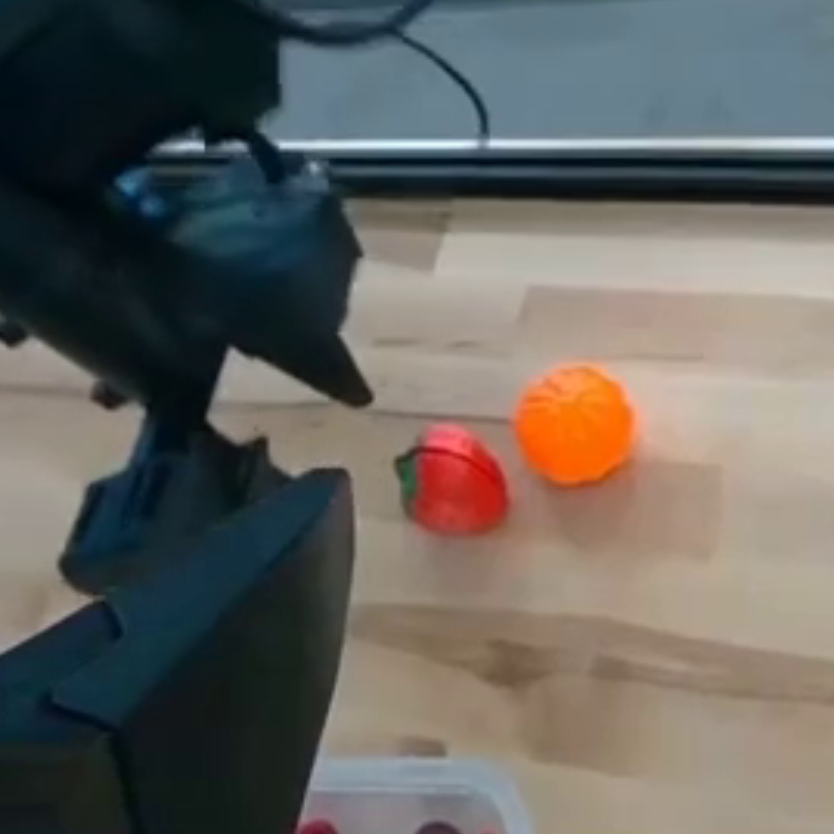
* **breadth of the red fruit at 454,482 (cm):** 5
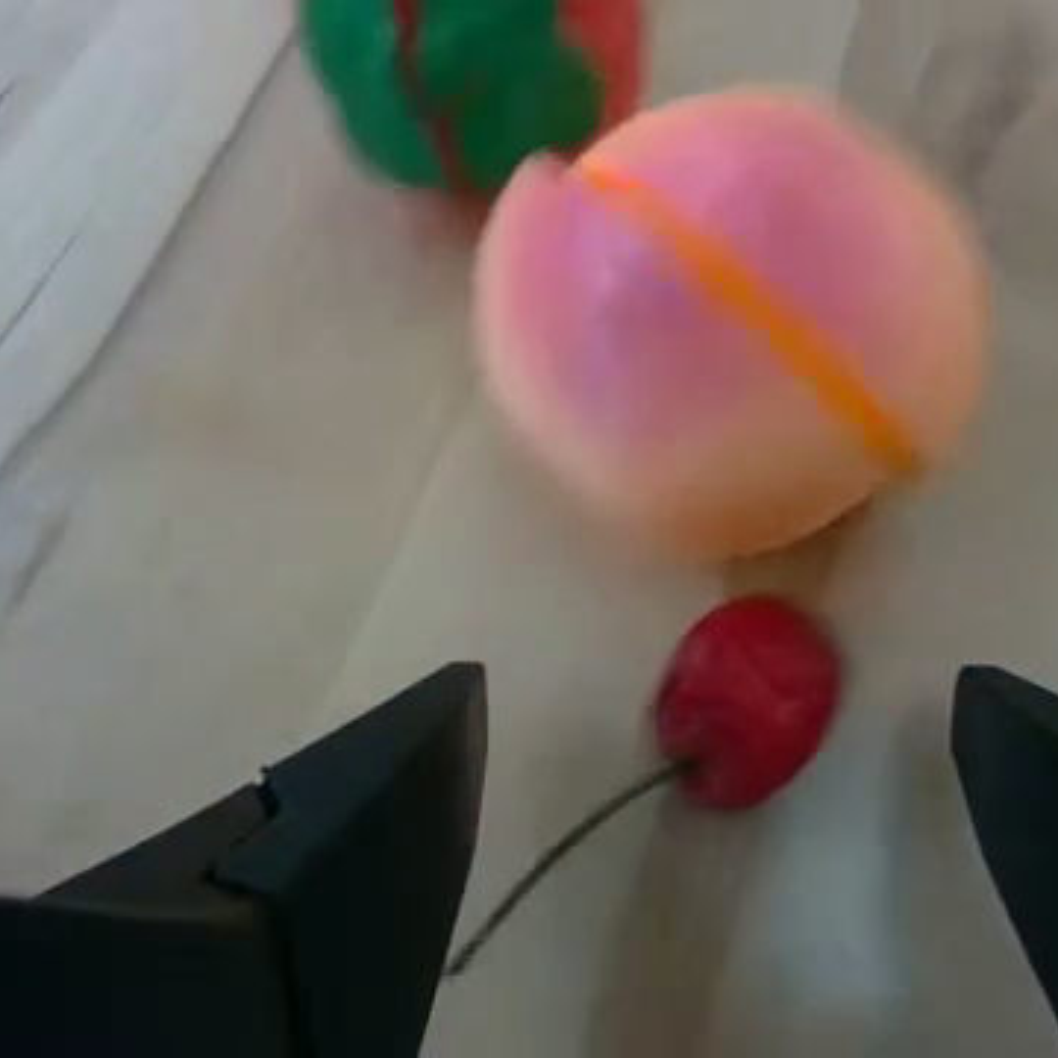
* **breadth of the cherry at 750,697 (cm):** 2
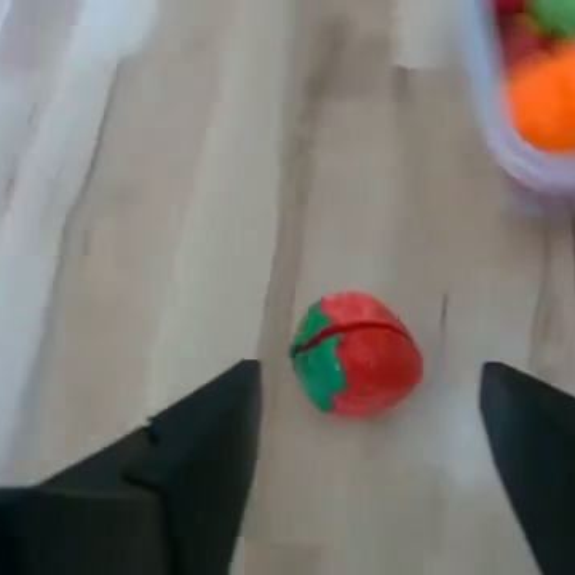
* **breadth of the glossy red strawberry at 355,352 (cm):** 4
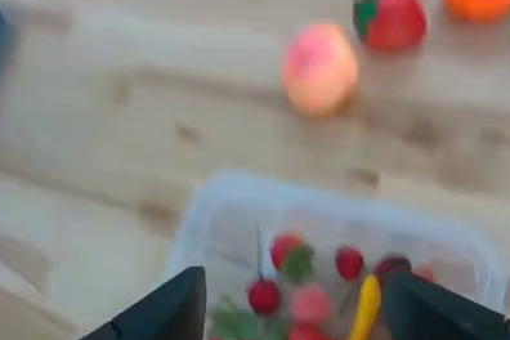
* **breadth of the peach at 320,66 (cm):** 5
